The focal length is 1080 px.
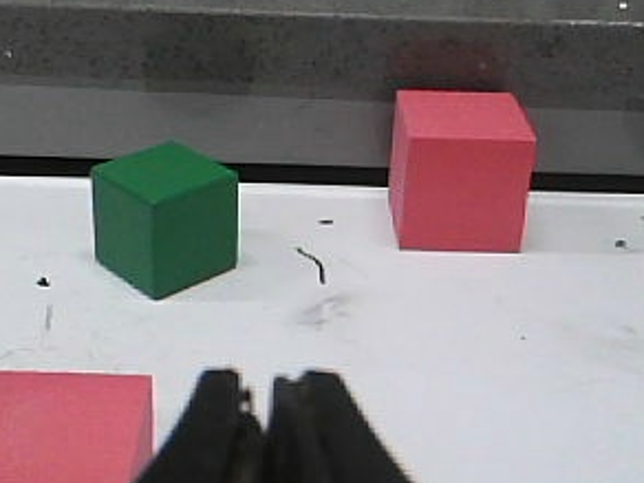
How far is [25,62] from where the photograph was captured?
0.549 metres

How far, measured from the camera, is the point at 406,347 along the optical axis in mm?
453

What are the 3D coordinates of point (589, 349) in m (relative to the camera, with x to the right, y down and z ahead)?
(0.112, 0.045, 0.459)

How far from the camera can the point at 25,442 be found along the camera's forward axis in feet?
0.950

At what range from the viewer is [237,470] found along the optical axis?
4.01 inches

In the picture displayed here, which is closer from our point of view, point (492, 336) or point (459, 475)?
point (459, 475)

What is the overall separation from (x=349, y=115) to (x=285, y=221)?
0.227ft

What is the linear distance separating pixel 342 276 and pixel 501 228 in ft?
0.266

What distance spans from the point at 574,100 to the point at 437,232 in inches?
4.41

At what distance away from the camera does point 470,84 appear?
0.558 metres

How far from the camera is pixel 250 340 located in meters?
0.450

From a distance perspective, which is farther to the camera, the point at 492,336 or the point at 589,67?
the point at 589,67

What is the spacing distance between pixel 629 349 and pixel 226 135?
0.235 meters

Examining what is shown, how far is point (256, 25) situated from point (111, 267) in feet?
0.479

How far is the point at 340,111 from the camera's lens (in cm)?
56.6

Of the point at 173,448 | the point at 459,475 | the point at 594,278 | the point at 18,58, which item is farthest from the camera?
the point at 18,58

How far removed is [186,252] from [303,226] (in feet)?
0.280

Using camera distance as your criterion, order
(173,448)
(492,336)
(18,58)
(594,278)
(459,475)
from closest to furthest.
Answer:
(173,448)
(459,475)
(492,336)
(594,278)
(18,58)

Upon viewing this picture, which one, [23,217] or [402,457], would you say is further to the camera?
[23,217]

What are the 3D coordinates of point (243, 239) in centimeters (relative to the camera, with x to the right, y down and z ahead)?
(-3.8, -0.1, 52.5)

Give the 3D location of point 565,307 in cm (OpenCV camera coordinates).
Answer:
(10.8, 2.9, 48.8)

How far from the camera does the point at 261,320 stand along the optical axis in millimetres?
463

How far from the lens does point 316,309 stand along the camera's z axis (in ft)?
1.556
